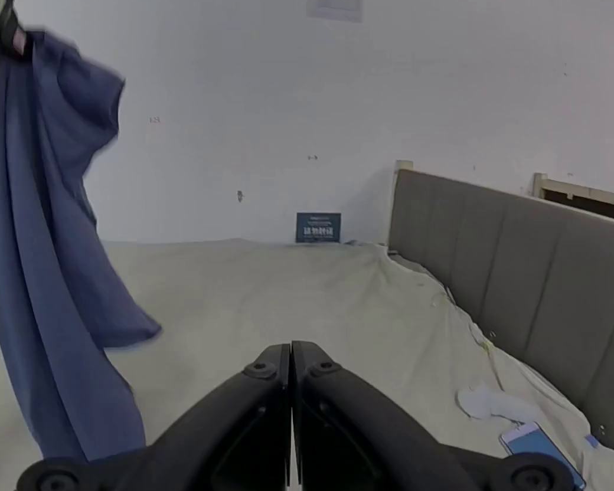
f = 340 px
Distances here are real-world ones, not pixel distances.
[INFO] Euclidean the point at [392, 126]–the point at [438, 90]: 0.27m
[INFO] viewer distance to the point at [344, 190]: 1.30m
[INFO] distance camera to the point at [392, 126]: 1.25m
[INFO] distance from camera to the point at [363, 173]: 1.29m
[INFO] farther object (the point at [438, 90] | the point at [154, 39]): the point at [438, 90]
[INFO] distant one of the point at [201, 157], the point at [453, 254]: the point at [201, 157]
